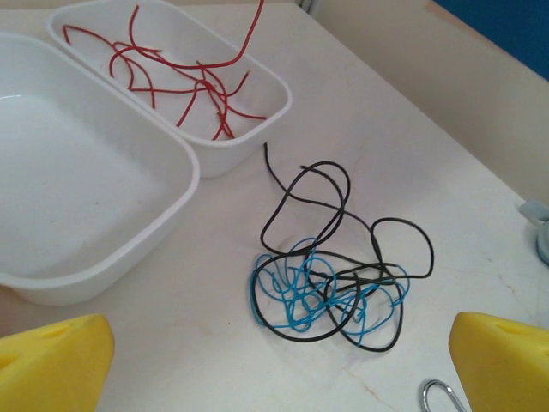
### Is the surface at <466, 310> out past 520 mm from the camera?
No

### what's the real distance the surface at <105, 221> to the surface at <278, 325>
Approximately 17 cm

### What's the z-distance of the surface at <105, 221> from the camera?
Approximately 29 cm

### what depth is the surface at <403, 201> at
Approximately 43 cm

